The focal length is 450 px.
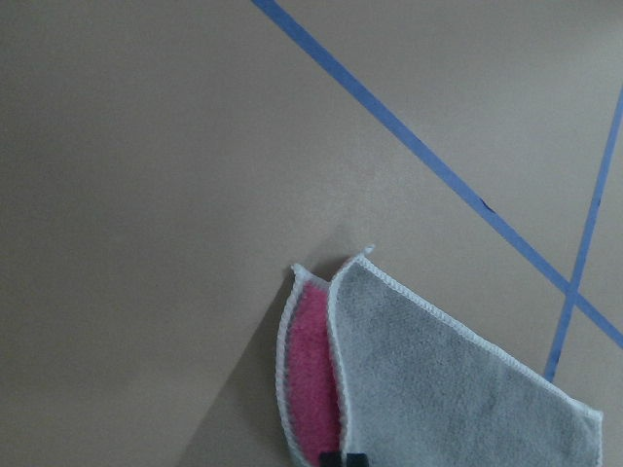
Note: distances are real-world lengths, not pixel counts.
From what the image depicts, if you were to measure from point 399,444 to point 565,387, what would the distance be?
14.2cm

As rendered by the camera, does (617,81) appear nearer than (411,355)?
No

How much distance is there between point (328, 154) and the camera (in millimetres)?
235

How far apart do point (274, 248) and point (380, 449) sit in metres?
0.11

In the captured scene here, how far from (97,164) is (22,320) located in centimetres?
6.5

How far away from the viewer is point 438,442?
0.24m

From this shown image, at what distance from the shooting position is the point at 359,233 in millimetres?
238

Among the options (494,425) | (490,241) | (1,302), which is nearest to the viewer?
(1,302)

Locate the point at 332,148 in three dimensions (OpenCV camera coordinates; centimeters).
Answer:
(1.1, -4.6, 23.6)

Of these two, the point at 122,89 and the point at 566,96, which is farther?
the point at 566,96

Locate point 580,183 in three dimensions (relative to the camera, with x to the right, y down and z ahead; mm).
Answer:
(201, -39, 337)

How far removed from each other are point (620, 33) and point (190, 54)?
1.281 ft

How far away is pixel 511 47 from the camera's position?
31.9cm

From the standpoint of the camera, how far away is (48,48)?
178 millimetres

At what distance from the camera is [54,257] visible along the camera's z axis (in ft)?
0.56

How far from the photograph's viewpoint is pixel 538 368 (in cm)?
28.7

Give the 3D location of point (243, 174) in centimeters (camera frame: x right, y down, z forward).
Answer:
(-3.2, -2.9, 21.1)

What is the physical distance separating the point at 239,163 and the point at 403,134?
0.10 m

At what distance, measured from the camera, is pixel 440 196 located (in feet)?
0.88

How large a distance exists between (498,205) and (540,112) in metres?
0.09

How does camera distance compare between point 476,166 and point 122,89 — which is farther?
point 476,166

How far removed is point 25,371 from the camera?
6.45 inches

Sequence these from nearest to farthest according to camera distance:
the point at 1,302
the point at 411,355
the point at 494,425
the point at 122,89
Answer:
the point at 1,302 < the point at 122,89 < the point at 411,355 < the point at 494,425
